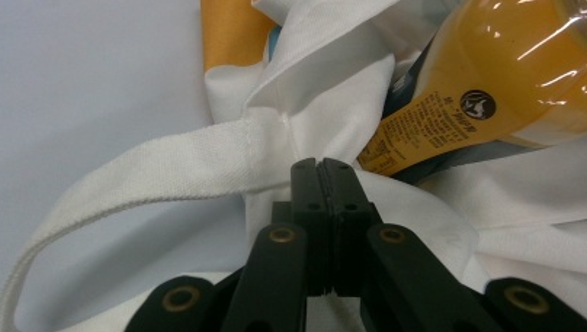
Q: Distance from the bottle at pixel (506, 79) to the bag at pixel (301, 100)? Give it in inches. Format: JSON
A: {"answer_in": 2.8}
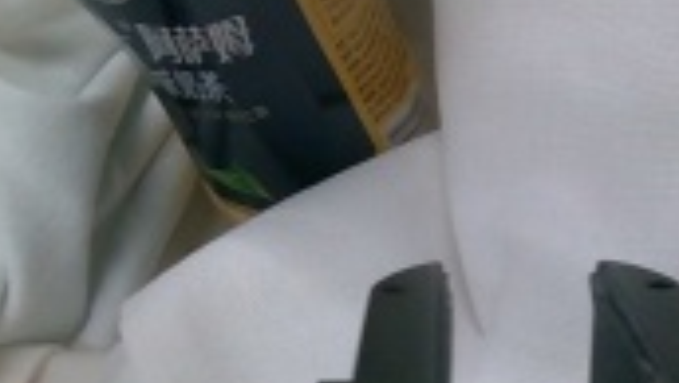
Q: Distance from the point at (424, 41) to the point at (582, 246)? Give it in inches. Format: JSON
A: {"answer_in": 2.8}
